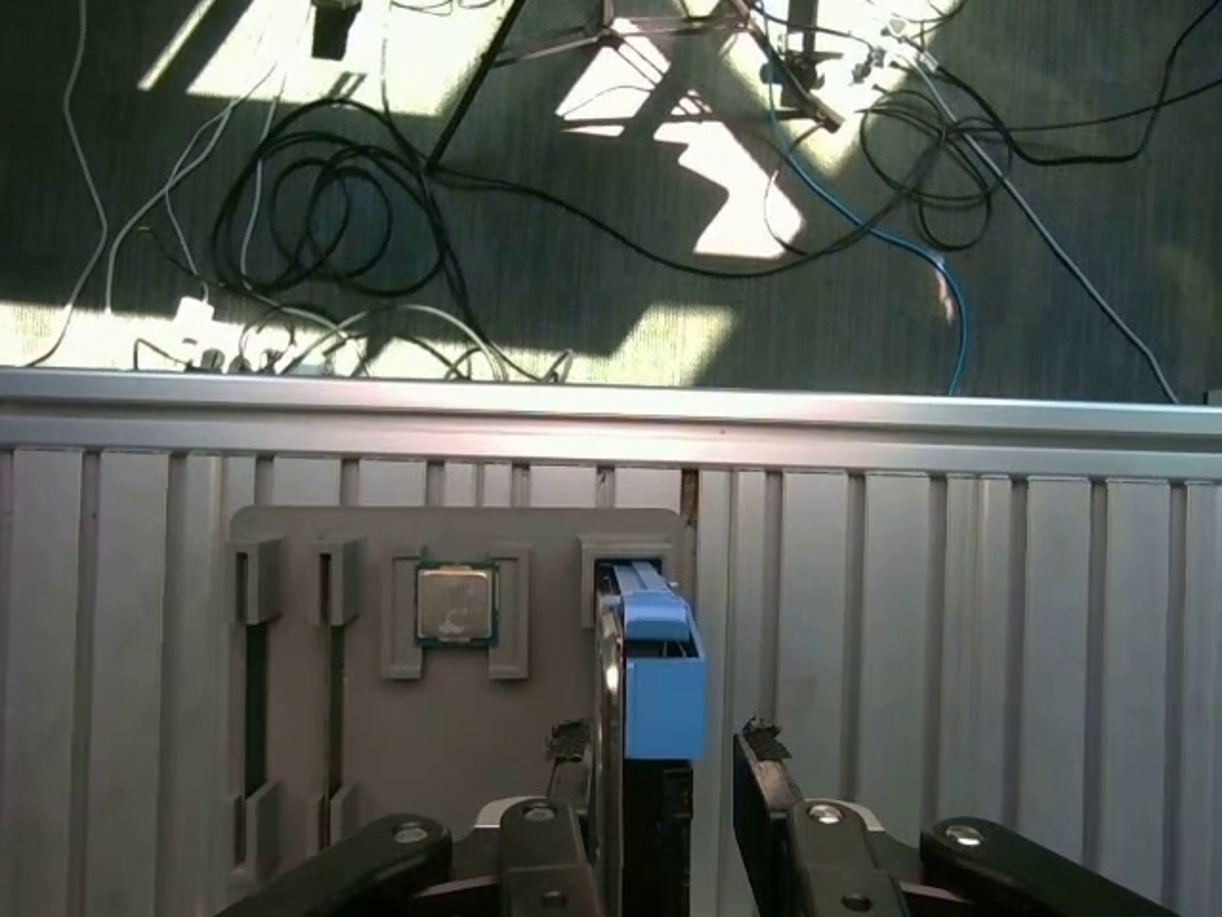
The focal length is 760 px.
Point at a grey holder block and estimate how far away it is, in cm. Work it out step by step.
Location: (510, 654)
Edges: (508, 679), (511, 543)
Span in pixels = sqrt((511 - 508)^2 + (679 - 543)^2) = 136 px
Actual span: about 5.9 cm
Depth = focal length * actual span / span in pixels = 760 * 5.9 / 136 = 33.0 cm
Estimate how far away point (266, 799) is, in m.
0.326
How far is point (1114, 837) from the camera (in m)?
0.358
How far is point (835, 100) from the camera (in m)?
1.177
